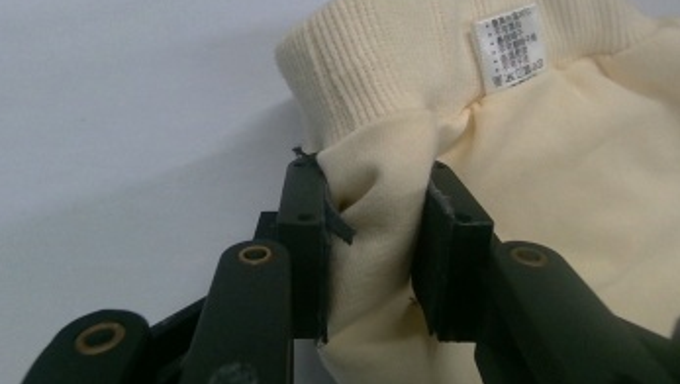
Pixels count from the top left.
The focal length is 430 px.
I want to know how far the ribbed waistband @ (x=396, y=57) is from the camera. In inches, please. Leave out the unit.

3.7

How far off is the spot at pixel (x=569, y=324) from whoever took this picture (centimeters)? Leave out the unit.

5.9

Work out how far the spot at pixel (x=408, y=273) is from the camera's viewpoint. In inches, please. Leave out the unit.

3.7

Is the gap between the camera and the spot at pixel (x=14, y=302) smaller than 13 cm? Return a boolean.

true

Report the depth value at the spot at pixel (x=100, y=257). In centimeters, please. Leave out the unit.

10.7

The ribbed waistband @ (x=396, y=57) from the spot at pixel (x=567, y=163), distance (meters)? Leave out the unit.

0.082

